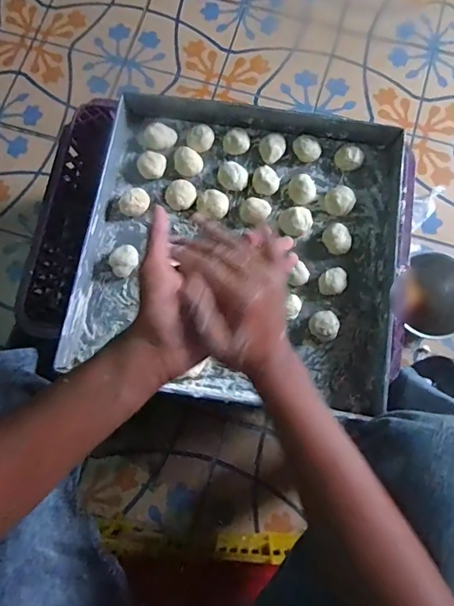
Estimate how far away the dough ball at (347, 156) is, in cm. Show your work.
Opposite edges: (333, 158), (364, 158)
Actual size: about 5.0 cm
Apparent size = 364 - 333 = 31 px
Focal length: about 420 px
Distance = focal length * actual size / apparent size = 420 * 5.0 / 31 = 67.7 cm
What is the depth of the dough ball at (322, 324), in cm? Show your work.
Opposite edges: (324, 310), (324, 342)
Actual size: about 4.8 cm
Apparent size = 342 - 310 = 32 px
Distance = focal length * actual size / apparent size = 420 * 4.8 / 32 = 63.0 cm
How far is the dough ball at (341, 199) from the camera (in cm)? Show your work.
Opposite edges: (322, 201), (356, 201)
Actual size: about 5.4 cm
Apparent size = 356 - 322 = 34 px
Distance = focal length * actual size / apparent size = 420 * 5.4 / 34 = 66.7 cm
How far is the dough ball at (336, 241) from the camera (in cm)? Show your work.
Opposite edges: (337, 222), (337, 255)
Actual size: about 5.3 cm
Apparent size = 255 - 222 = 33 px
Distance = focal length * actual size / apparent size = 420 * 5.3 / 33 = 67.5 cm
